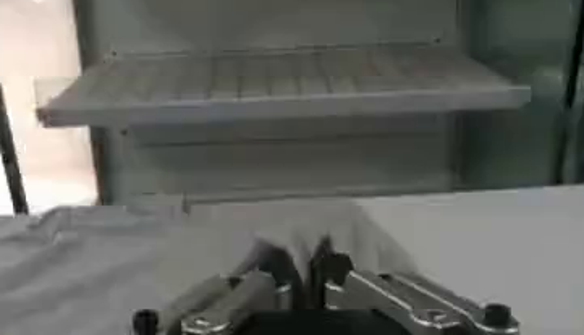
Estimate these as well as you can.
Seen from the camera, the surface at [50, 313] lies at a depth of 0.3 m.
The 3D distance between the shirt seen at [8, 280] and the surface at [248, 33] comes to 1.0 m.
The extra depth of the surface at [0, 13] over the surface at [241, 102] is 0.5 m.
